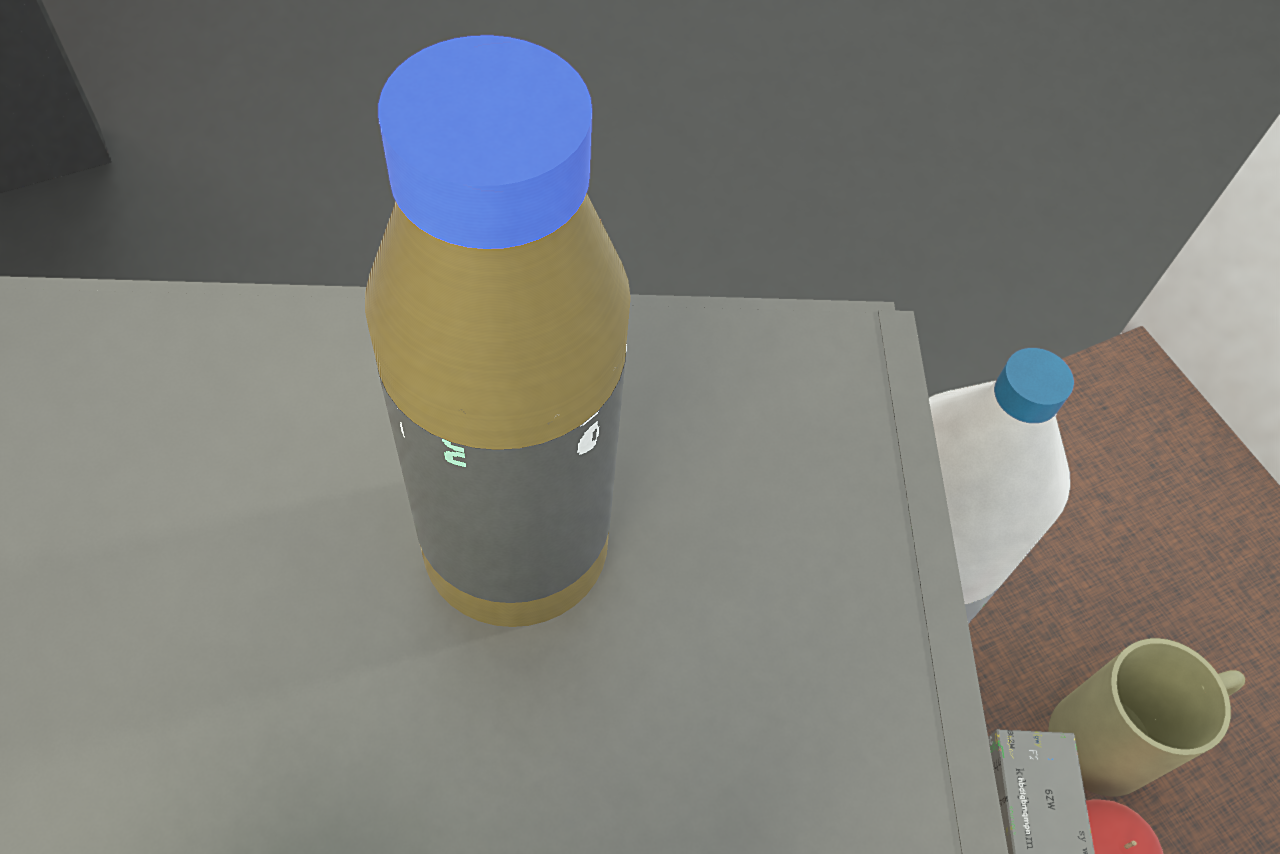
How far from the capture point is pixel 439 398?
0.185 m

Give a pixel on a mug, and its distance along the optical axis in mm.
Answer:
(1156, 705), 716 mm

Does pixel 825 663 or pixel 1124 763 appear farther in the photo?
pixel 1124 763

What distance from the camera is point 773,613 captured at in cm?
27.4

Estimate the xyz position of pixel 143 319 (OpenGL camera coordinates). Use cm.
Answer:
(-13.5, 2.9, -30.7)

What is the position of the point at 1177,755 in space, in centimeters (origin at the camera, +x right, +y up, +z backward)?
(30.2, -18.4, -63.3)

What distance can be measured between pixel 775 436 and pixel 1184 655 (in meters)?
0.484

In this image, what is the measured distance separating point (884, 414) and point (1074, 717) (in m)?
0.474

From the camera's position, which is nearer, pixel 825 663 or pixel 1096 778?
pixel 825 663

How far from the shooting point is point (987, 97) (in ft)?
6.345

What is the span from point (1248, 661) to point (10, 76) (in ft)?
5.326

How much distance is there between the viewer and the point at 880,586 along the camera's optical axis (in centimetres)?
28.0

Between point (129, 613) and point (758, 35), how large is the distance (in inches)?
74.51

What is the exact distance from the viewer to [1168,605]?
30.93 inches

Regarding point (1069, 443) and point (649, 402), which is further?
point (1069, 443)

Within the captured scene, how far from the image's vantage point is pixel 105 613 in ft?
0.864

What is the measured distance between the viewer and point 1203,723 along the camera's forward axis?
2.190ft

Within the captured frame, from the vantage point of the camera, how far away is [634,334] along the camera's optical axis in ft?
1.033
